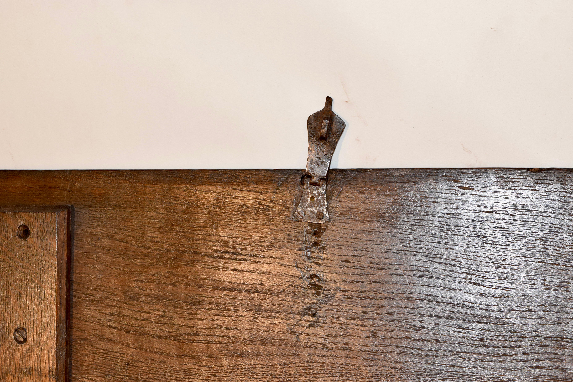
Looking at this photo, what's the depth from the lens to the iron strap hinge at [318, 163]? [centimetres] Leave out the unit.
39.7
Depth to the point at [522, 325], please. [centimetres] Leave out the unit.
38.0
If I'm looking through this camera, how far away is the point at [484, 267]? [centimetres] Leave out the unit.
38.4
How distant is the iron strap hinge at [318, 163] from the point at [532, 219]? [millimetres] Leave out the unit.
192
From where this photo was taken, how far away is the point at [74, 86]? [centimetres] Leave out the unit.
43.1
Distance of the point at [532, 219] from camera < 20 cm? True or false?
false
